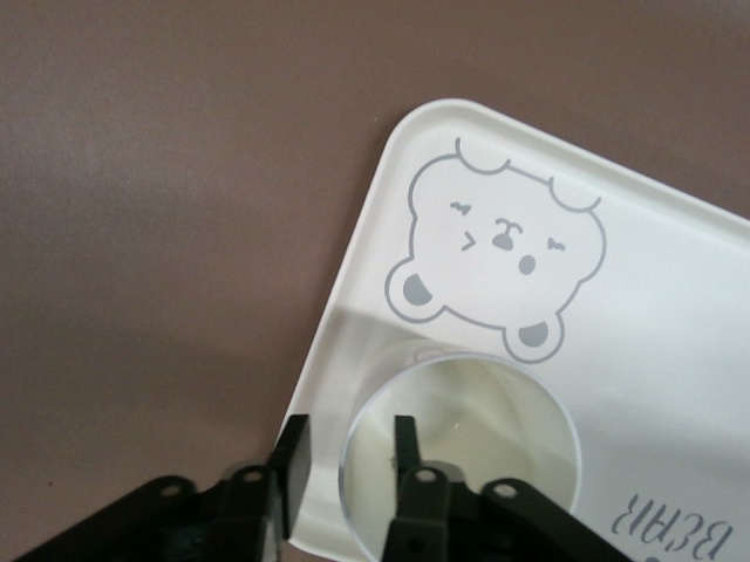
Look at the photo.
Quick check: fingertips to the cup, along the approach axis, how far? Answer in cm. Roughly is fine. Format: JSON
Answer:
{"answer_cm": 4}
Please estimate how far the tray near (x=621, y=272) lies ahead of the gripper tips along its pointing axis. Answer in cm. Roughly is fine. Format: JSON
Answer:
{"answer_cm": 7}
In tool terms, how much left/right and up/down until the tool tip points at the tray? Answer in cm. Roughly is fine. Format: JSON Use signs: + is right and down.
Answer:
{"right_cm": 13, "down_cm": -6}
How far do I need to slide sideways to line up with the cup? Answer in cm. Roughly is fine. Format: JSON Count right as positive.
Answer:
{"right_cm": 6}
